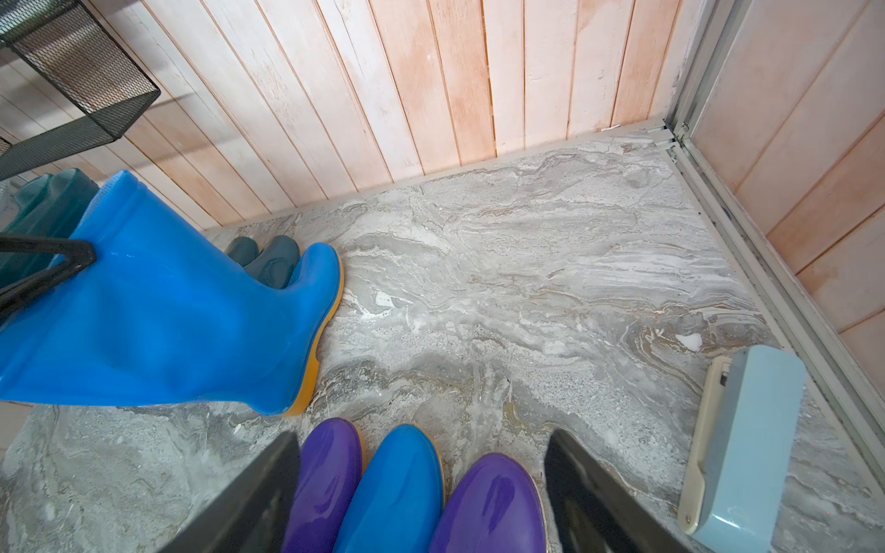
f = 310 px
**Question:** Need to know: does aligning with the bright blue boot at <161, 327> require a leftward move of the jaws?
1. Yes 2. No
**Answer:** 1.

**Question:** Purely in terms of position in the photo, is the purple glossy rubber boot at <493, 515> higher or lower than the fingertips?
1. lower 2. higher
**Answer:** 1.

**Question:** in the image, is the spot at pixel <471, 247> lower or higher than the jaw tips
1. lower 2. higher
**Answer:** 2.

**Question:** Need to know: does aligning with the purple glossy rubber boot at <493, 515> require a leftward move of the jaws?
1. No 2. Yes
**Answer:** 1.

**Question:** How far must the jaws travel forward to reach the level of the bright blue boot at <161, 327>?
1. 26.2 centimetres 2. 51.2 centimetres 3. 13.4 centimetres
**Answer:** 3.

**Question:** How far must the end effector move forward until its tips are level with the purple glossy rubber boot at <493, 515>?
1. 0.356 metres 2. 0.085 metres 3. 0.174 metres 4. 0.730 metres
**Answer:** 2.

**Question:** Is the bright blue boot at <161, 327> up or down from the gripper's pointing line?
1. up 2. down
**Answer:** 2.

